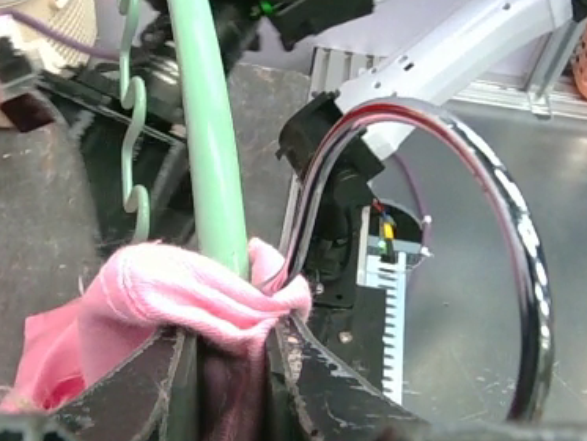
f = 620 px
the point at (x=3, y=345) depth estimate: 0.52 m
range the point at (x=70, y=32) to the point at (x=288, y=282): 0.67 m
the point at (x=126, y=214) depth value: 0.32 m
the point at (x=477, y=199) camera distance: 0.70 m
the point at (x=219, y=7) camera depth: 0.38 m
the point at (x=70, y=32) camera range: 0.71 m
the point at (x=313, y=345) camera distance: 0.10 m
